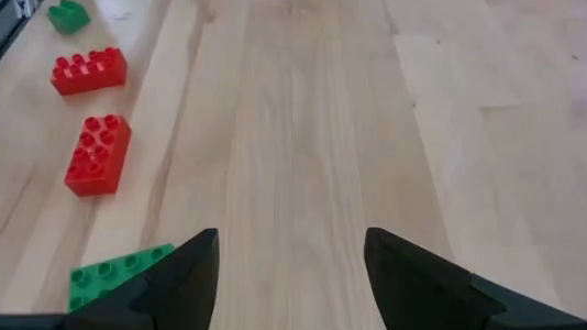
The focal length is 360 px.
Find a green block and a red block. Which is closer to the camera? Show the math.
Green block: pixel (95, 278), depth ≈ 20.4 cm
Red block: pixel (95, 168), depth ≈ 25.5 cm
Depths: 20.4 < 25.5
Closer to the camera: green block
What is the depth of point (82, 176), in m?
0.253
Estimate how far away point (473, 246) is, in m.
0.206
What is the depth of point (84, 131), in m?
0.279
